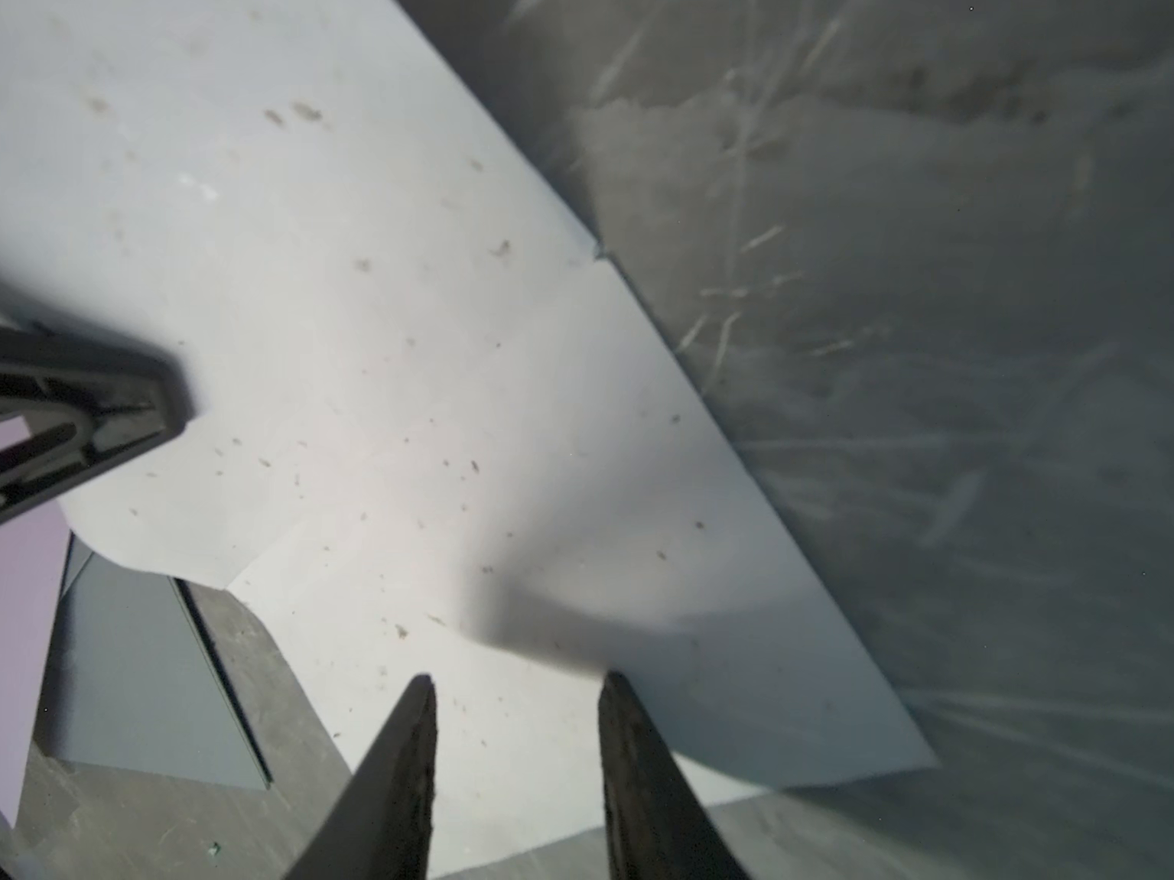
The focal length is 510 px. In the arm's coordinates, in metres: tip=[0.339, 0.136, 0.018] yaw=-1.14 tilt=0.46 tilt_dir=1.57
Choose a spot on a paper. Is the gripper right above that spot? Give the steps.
Paper: at (354, 320)
Going straight down, the gripper lands at: (540, 667)
Gap right in the image ≈ -0.031 m
Gap up in the image ≈ 0.064 m
Image right, in the arm's axes = (cos(yaw), sin(yaw)) = (cos(-1.14), sin(-1.14)) = (0.418, -0.909)
Image up, in the arm's axes = (-sin(yaw), cos(yaw)) = (0.909, 0.418)
Move = gap right * image right + gap up * image up = -0.031 * (0.418, -0.909) + 0.064 * (0.909, 0.418) = (0.045, 0.055) m
Goal = tip + move = (0.339, 0.136) + (0.045, 0.055) = (0.384, 0.191) m
Distance to move = sqrt(0.045^2 + 0.055^2) = 0.071 m
Lined up (within 0.02 m)? 0.071 >= 0.02, so no
